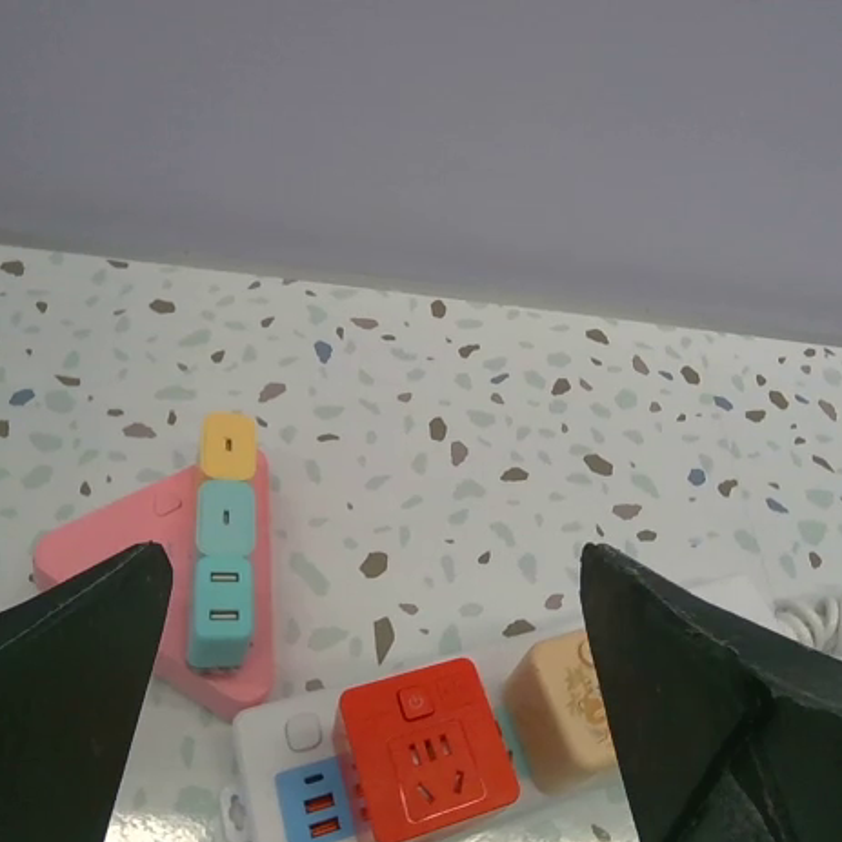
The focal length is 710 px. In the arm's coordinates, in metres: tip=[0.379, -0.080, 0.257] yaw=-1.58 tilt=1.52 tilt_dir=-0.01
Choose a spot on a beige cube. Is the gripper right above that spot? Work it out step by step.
Beige cube: pixel (551, 690)
Going straight down, the gripper lands at: (329, 794)
Offset right in the image ≈ 0.089 m
Offset up in the image ≈ 0.030 m
Image right, in the arm's axes = (cos(yaw), sin(yaw)) = (cos(-1.58), sin(-1.58)) = (-0.009, -1.000)
Image up, in the arm's axes = (-sin(yaw), cos(yaw)) = (1.000, -0.009)
Move = offset right × image right + offset up × image up = 0.089 × (-0.009, -1.000) + 0.030 × (1.000, -0.009) = (0.029, -0.089) m
Target = tip + move = (0.379, -0.080) + (0.029, -0.089) = (0.408, -0.169) m
Length of the move = √(0.029² + (-0.089)²) = 0.094 m
Lined up (within 0.02 m)? 0.094 ≥ 0.02, so no
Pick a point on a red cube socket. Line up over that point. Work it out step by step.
Red cube socket: pixel (426, 768)
Going straight down, the gripper lands at: (329, 794)
Offset right in the image ≈ 0.035 m
Offset up in the image ≈ -0.003 m
Image right, in the arm's axes = (cos(yaw), sin(yaw)) = (cos(-1.58), sin(-1.58)) = (-0.009, -1.000)
Image up, in the arm's axes = (-sin(yaw), cos(yaw)) = (1.000, -0.009)
Move = offset right × image right + offset up × image up = 0.035 × (-0.009, -1.000) + (-0.003) × (1.000, -0.009) = (-0.003, -0.035) m
Target = tip + move = (0.379, -0.080) + (-0.003, -0.035) = (0.376, -0.115) m
Length of the move = √((-0.003)² + (-0.035)²) = 0.035 m
Already lined up (within 0.02 m)? 0.035 ≥ 0.02, so no
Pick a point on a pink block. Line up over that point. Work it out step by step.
Pink block: pixel (155, 513)
Going straight down, the gripper lands at: (329, 794)
Offset right in the image ≈ -0.100 m
Offset up in the image ≈ 0.129 m
Image right, in the arm's axes = (cos(yaw), sin(yaw)) = (cos(-1.58), sin(-1.58)) = (-0.009, -1.000)
Image up, in the arm's axes = (-sin(yaw), cos(yaw)) = (1.000, -0.009)
Move = offset right × image right + offset up × image up = -0.100 × (-0.009, -1.000) + 0.129 × (1.000, -0.009) = (0.130, 0.099) m
Target = tip + move = (0.379, -0.080) + (0.130, 0.099) = (0.509, 0.019) m
Length of the move = √(0.130² + 0.099²) = 0.163 m
Already lined up (within 0.02 m)? 0.163 ≥ 0.02, so no
